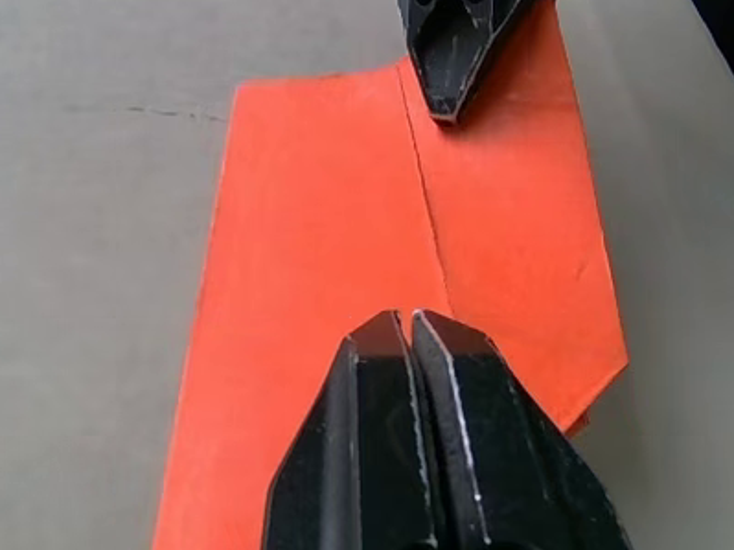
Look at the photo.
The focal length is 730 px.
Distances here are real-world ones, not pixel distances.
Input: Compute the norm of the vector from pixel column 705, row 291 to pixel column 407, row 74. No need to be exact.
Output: About 9 centimeters
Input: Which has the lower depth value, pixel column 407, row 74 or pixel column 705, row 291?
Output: Pixel column 407, row 74
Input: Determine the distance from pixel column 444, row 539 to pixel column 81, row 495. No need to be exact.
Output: About 7 centimeters
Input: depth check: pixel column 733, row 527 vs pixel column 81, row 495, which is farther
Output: Pixel column 733, row 527
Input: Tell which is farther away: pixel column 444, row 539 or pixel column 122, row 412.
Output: Pixel column 122, row 412
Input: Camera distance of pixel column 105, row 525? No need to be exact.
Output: About 11 centimeters
